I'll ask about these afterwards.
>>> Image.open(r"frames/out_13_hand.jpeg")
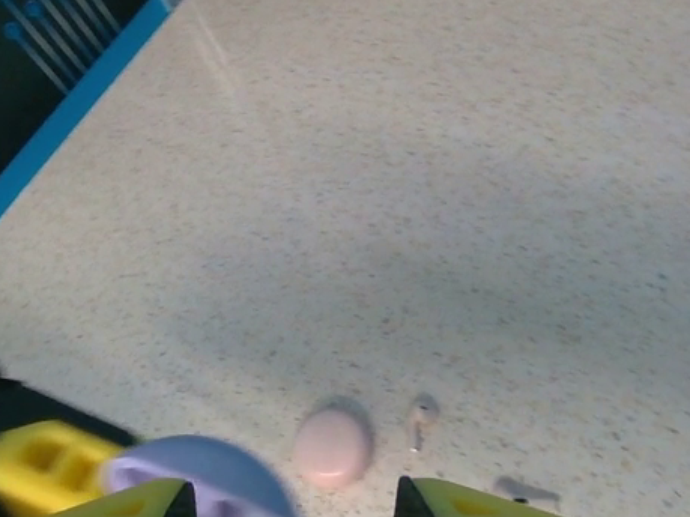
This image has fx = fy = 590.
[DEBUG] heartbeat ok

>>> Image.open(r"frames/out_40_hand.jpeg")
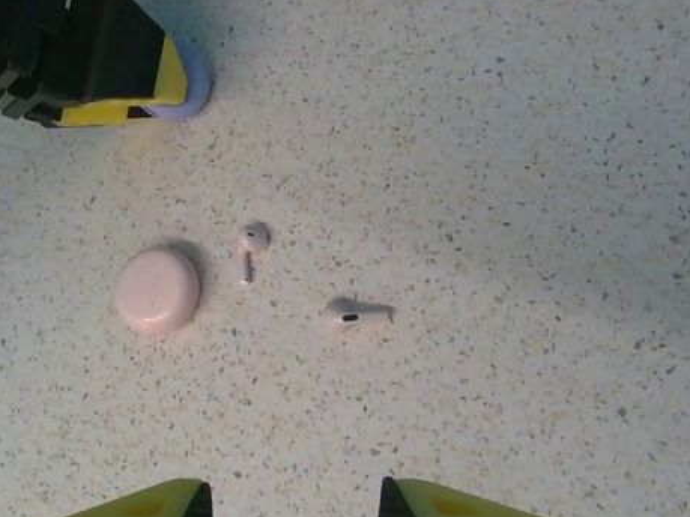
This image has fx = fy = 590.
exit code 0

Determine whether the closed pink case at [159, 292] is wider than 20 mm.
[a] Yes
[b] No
a
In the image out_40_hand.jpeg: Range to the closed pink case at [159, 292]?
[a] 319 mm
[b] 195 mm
a
